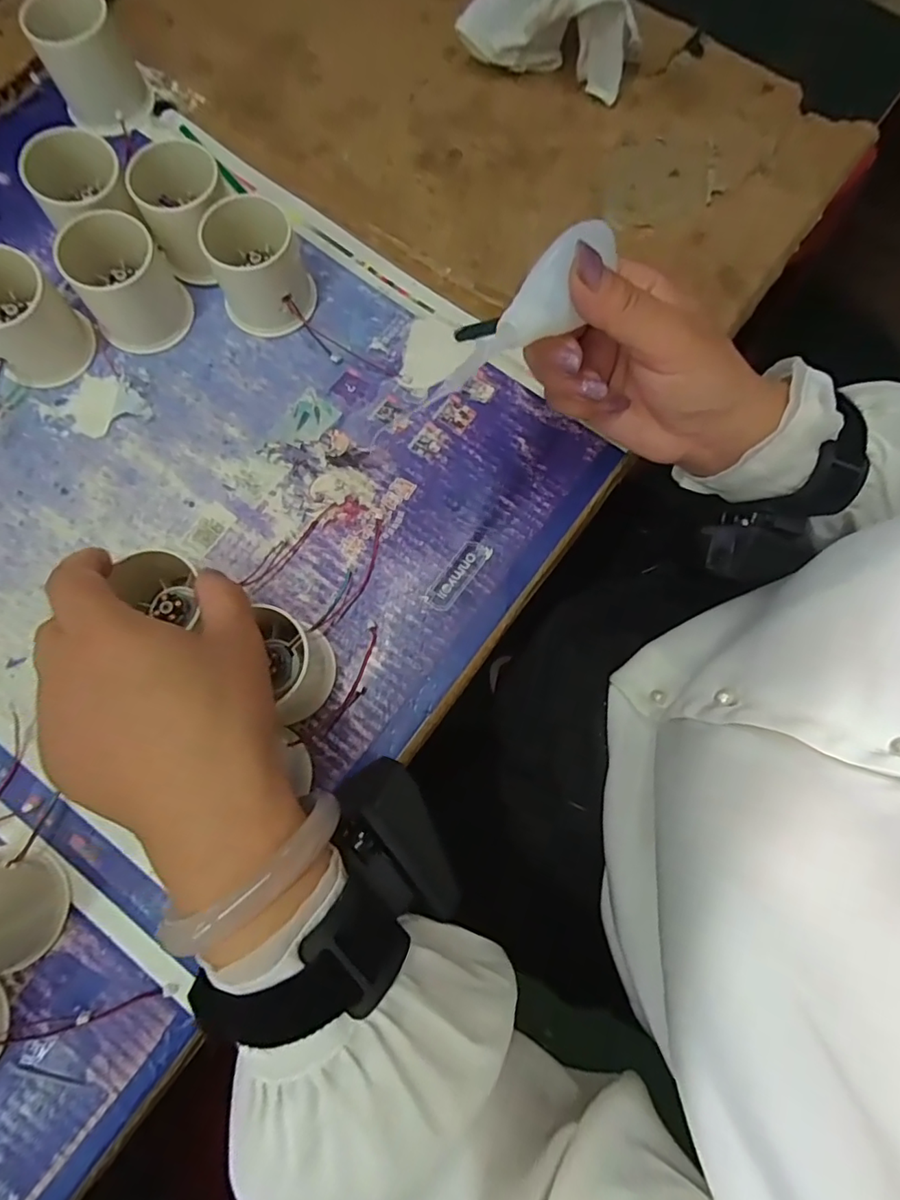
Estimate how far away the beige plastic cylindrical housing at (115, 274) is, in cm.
31.8
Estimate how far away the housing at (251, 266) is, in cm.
32.4
